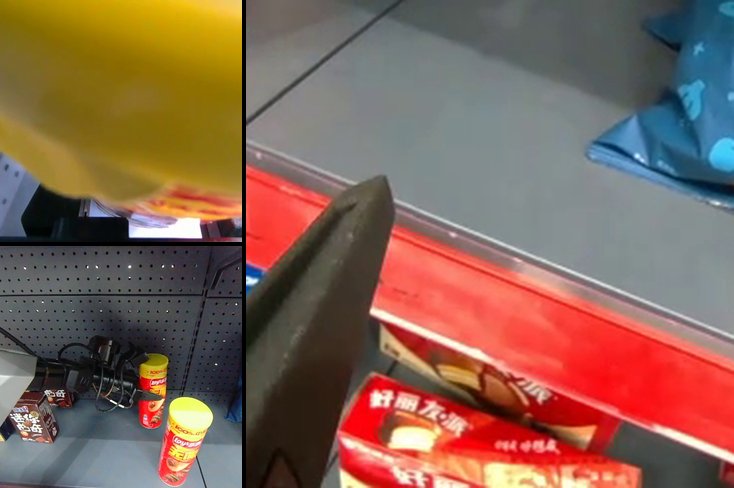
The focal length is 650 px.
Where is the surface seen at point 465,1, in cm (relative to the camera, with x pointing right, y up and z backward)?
(-1.4, 14.8, -39.6)

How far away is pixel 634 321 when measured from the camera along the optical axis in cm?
25.3

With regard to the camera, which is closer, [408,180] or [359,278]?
[359,278]

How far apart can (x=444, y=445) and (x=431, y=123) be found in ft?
1.01

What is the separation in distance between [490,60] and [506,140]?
0.07m

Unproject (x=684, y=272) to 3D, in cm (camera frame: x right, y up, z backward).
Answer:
(8.4, -1.3, -27.3)

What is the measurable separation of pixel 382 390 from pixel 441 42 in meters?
0.31

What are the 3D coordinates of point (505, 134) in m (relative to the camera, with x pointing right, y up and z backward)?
(0.008, 0.054, -0.319)

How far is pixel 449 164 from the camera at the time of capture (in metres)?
0.30

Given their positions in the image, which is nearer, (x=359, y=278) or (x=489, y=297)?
(x=359, y=278)

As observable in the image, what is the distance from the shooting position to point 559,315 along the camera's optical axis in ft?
0.84

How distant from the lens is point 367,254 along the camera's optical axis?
112 millimetres

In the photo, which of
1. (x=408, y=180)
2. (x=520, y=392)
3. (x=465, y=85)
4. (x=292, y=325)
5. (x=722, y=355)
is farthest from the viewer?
(x=520, y=392)

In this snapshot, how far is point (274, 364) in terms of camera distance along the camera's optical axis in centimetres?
8.5

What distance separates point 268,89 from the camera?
0.32m

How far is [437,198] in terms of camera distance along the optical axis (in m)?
0.28

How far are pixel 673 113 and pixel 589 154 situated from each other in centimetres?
4.6

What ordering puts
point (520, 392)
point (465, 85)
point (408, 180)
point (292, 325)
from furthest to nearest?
1. point (520, 392)
2. point (465, 85)
3. point (408, 180)
4. point (292, 325)

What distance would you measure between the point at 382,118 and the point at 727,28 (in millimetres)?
163

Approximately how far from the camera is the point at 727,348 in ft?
0.82

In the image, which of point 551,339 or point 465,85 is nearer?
point 551,339

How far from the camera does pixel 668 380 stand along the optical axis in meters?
0.25

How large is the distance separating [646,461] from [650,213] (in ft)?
1.40
